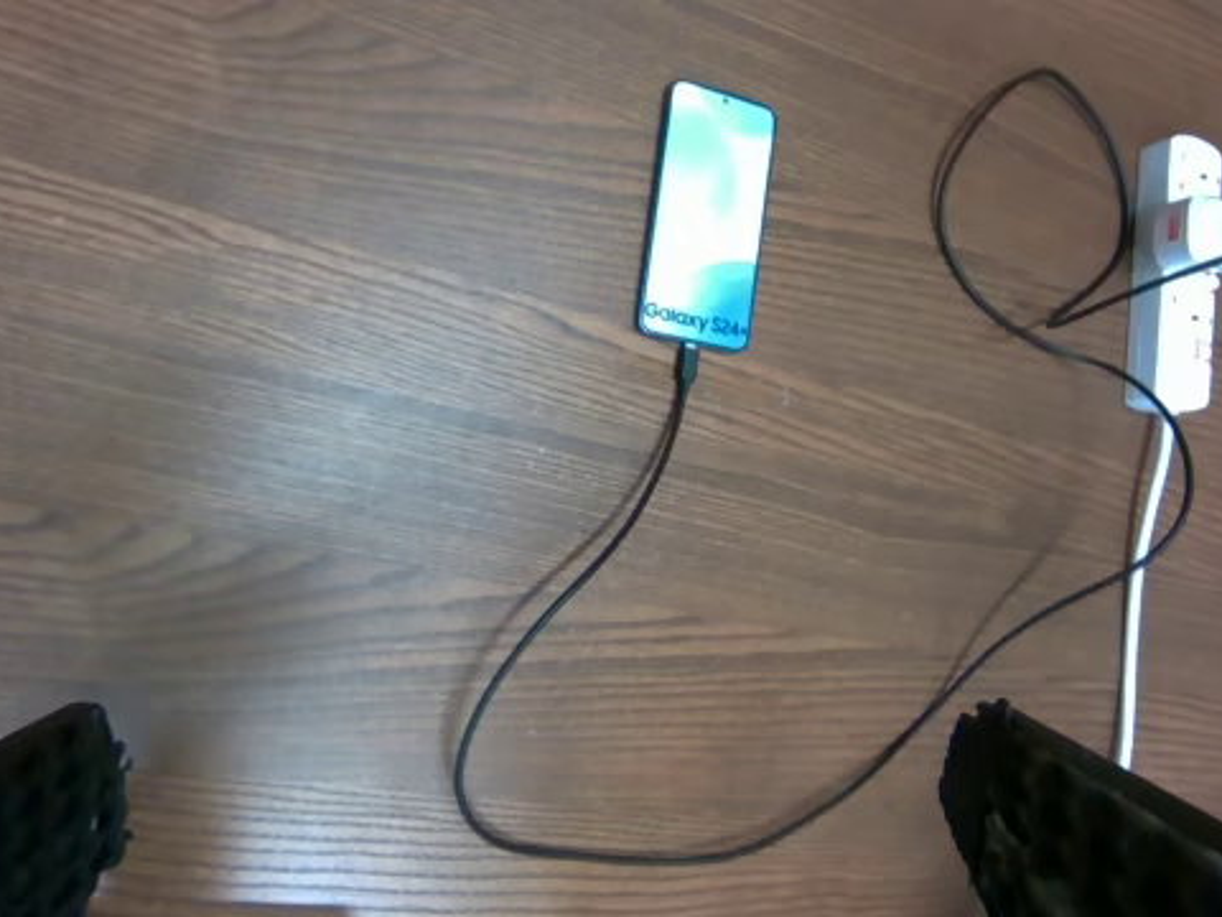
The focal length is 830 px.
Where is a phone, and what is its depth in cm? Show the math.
Location: (706, 225)
Edge pixels: (692, 343), (723, 93)
Span in the image = sqrt((723 - 692)^2 + (343 - 93)^2) = 252 px
True span: about 15.4 cm
Depth = focal length * true span / span in the image = 830 * 15.4 / 252 = 50.7 cm
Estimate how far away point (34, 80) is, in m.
0.39
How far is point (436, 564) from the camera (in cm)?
45.7
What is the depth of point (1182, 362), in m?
0.61
